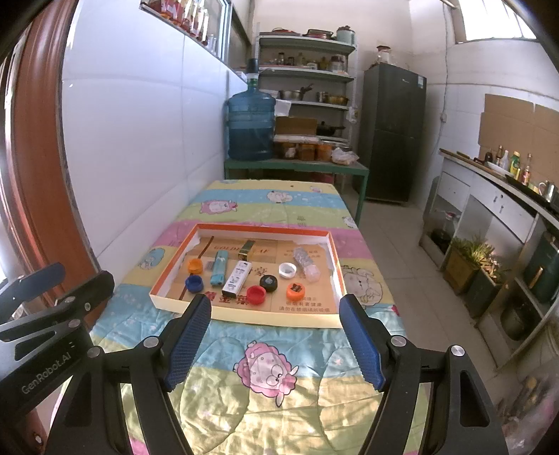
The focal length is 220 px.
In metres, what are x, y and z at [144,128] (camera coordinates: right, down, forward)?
(-0.299, -0.226, 0.384)

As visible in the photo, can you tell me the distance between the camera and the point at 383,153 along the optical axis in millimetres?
1896

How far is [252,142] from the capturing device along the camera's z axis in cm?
113.0

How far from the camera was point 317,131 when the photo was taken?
2.087 m

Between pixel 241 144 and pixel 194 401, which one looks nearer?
pixel 194 401

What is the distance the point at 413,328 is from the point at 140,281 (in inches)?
42.89

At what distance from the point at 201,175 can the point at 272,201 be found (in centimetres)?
32.9

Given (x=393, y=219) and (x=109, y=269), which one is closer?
(x=109, y=269)

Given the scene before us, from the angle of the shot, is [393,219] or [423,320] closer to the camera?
[423,320]

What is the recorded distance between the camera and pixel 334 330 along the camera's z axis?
11.16 inches

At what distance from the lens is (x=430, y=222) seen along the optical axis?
1.342 m

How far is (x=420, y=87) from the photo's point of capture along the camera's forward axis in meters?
1.469

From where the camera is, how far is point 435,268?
1.204m

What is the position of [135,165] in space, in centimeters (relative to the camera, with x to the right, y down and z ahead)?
(-30.2, -13.5, 37.5)

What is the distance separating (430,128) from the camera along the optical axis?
172.6 cm

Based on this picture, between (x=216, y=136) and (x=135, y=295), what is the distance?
2.804 ft

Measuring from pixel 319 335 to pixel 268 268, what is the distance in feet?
0.517

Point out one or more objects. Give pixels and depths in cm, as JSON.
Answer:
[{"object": "tray", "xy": [245, 314], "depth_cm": 27.6}]
